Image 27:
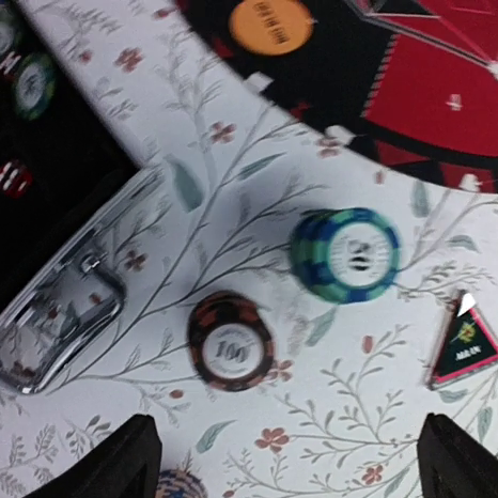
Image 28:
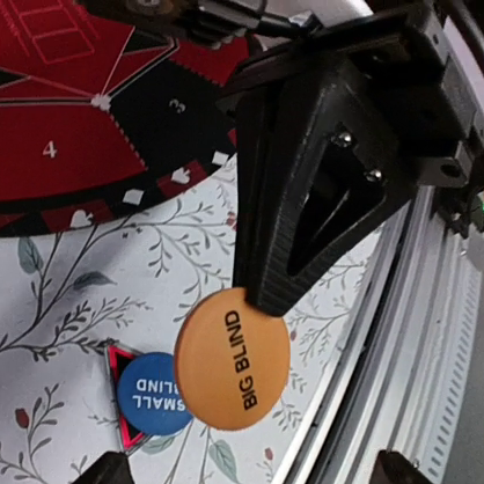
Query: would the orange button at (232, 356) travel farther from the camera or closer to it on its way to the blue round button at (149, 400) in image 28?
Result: Farther
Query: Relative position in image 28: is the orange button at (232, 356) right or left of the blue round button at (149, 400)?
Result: Right
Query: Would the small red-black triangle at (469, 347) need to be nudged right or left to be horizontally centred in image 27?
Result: Left
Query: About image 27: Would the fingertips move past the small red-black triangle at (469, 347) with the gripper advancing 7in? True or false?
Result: True
